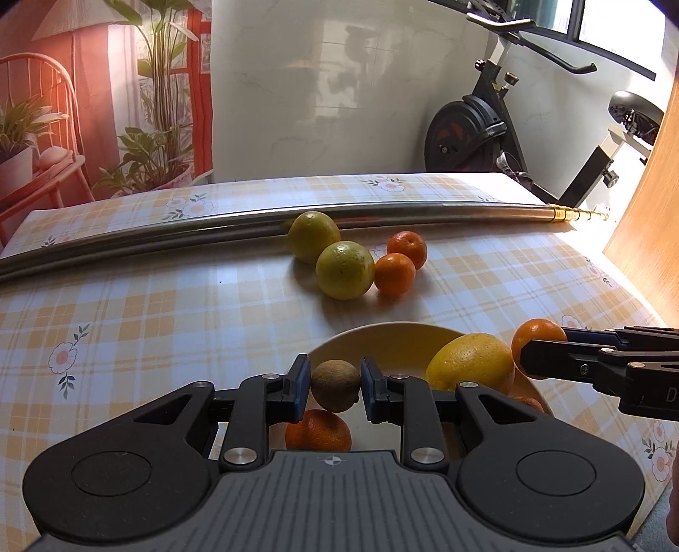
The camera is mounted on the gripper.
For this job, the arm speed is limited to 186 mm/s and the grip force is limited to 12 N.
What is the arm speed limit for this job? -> The arm speed limit is 186 mm/s.
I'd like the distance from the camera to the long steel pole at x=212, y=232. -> 28.9 cm
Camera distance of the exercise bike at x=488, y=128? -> 96.9 cm
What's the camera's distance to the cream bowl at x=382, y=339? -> 21.3 cm
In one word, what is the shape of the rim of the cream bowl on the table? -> Round.
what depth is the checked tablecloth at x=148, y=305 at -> 23.6 cm
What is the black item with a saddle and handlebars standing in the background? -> It is an exercise bike.
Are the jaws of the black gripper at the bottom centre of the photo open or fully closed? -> The jaws are open, with a brown object between them.
